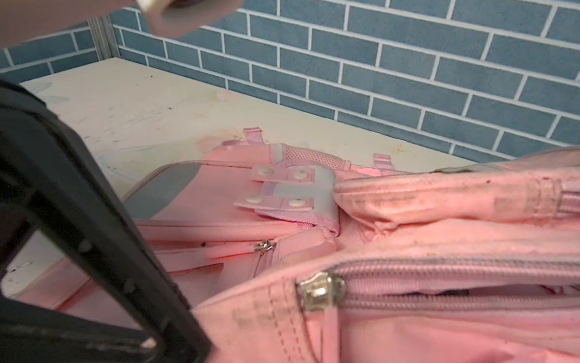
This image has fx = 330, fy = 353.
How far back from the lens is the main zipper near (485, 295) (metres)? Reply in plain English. The camera is separated from the main zipper near (485, 295) by 0.123 metres.
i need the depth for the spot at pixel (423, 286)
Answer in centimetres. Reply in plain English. Along the camera's viewing axis, the spot at pixel (423, 286) is 11.3 centimetres out.
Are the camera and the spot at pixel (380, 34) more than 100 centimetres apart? no
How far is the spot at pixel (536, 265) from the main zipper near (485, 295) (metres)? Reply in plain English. The actual distance between the spot at pixel (536, 265) and the main zipper near (485, 295) is close to 0.024 metres.
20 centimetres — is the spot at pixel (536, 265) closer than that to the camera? yes
